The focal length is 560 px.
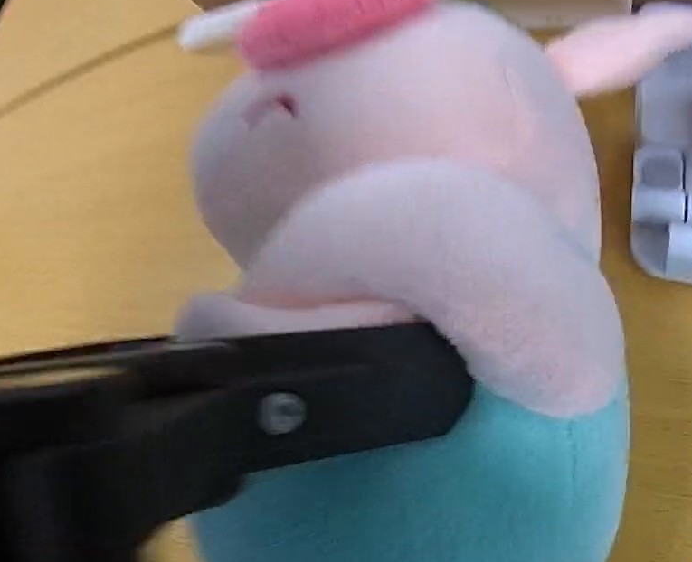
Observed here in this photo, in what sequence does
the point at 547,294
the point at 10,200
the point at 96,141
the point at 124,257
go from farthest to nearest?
the point at 10,200, the point at 96,141, the point at 124,257, the point at 547,294

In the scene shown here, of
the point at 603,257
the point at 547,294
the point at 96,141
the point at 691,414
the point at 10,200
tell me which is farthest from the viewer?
the point at 10,200

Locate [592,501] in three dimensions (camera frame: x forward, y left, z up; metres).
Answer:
(0.083, -0.042, -0.036)

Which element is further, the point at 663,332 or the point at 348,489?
the point at 663,332

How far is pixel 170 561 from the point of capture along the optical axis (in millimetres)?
195

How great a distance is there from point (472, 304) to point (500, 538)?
39mm

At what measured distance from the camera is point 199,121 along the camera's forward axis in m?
0.244

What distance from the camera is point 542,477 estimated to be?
81mm

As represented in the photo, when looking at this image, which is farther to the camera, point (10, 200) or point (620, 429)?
point (10, 200)

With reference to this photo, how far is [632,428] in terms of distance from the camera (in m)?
0.135

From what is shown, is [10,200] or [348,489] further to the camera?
[10,200]

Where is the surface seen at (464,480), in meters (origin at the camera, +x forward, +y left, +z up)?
(0.082, -0.019, -0.031)

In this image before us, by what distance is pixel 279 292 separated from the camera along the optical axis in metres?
0.090

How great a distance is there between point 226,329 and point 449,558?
5.1 centimetres

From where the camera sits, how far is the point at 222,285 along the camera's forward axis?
8.40 inches

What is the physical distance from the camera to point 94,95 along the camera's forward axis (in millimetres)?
299

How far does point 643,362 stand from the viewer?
138 millimetres

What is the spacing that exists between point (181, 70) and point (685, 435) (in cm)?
26.6

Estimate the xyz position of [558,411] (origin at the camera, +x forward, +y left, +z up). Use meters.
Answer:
(0.081, -0.033, -0.019)

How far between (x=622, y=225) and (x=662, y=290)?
0.075 feet

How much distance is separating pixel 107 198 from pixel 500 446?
0.244 metres

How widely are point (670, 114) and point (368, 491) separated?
139 millimetres

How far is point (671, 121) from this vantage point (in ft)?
0.462
